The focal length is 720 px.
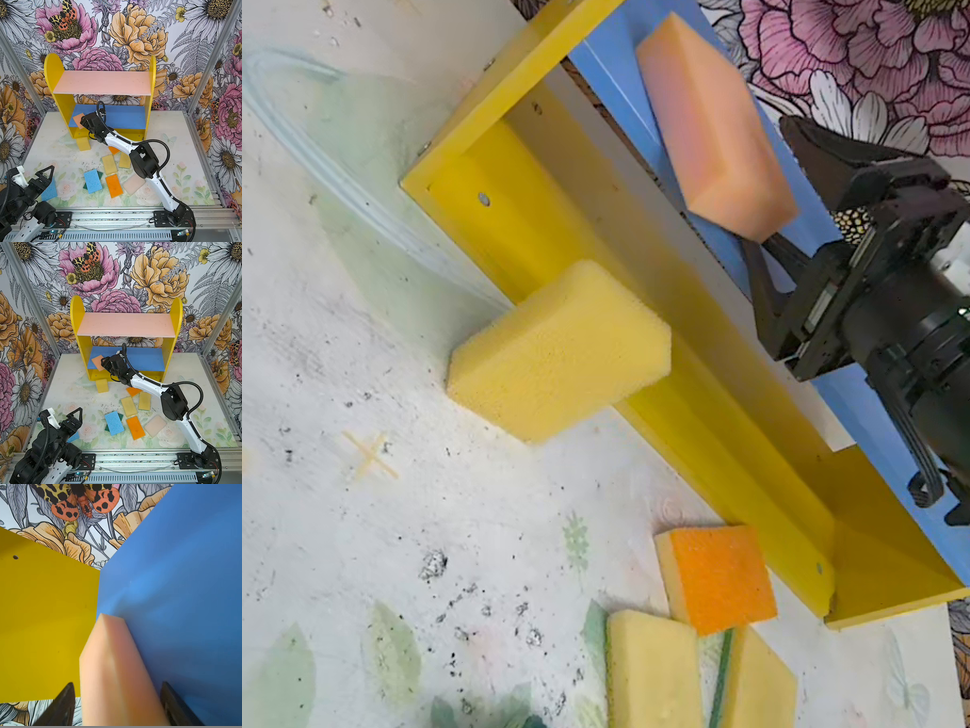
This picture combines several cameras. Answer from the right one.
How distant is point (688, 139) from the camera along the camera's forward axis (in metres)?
0.389

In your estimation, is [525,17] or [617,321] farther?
[525,17]

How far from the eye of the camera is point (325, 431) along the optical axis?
1.125 feet

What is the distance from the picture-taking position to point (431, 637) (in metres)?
0.340

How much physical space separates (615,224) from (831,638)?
0.398 meters

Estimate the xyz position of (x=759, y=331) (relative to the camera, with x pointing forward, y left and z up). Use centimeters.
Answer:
(40.2, -8.7, 1.6)

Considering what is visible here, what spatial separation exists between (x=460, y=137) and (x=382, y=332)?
11.3 cm

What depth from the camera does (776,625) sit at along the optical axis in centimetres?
57.4

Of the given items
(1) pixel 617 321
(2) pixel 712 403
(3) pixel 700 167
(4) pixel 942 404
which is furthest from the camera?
(2) pixel 712 403

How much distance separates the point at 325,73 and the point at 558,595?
1.012ft

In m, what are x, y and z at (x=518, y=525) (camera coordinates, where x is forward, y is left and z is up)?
(0.410, 0.049, -0.087)

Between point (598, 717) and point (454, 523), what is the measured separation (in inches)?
5.34

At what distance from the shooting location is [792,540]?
2.066 ft

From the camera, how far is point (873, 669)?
67.9 cm

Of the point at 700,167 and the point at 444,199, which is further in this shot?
the point at 444,199

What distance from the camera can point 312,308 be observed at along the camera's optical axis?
0.366 meters

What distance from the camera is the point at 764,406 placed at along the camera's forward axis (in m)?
0.682

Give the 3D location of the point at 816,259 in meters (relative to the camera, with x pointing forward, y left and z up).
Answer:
(0.353, -0.104, 0.047)

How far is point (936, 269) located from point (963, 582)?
333 millimetres

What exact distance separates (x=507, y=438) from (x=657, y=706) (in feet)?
0.571

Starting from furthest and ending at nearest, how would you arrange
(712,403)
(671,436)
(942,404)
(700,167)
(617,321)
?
(712,403), (671,436), (700,167), (617,321), (942,404)

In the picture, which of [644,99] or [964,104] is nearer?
[644,99]

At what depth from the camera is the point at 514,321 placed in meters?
0.380
